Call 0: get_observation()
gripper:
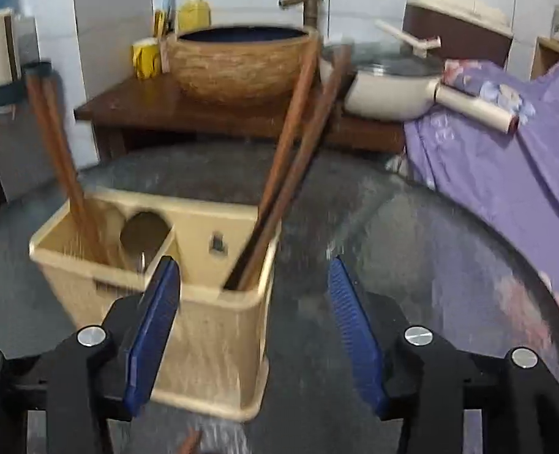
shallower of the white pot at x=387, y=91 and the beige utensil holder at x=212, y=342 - the beige utensil holder
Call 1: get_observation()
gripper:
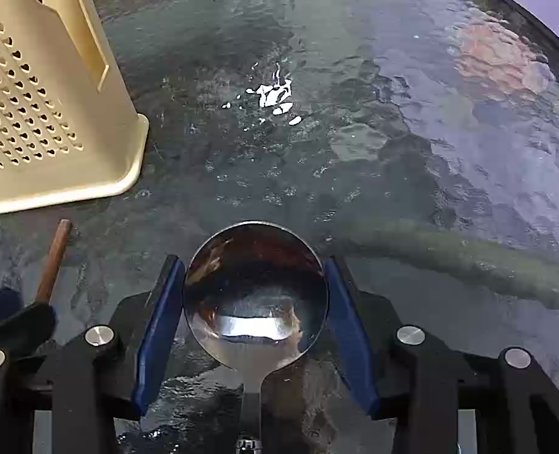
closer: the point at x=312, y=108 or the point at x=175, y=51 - the point at x=312, y=108
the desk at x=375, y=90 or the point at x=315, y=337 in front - the point at x=315, y=337
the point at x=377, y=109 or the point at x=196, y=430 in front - the point at x=196, y=430
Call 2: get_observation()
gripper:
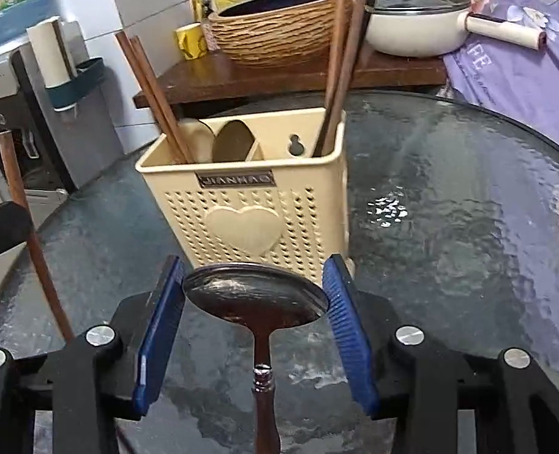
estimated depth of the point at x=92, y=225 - 49.0 cm
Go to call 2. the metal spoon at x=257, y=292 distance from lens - 11.3 cm
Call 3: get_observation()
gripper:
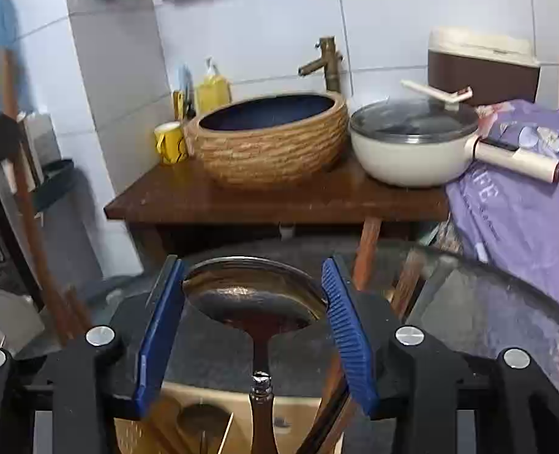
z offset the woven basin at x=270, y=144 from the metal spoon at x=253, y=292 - 62.7 cm
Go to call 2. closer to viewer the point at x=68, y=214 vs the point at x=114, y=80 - the point at x=68, y=214
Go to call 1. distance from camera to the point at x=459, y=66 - 21.6 cm
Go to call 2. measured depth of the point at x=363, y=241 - 37.9 cm
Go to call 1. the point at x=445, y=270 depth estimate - 15.0 cm
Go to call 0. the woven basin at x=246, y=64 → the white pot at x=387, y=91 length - 29.4 cm
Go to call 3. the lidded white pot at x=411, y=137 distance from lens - 65.7 cm
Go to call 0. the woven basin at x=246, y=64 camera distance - 72.9 cm
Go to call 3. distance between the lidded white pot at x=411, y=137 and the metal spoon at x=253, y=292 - 62.9 cm
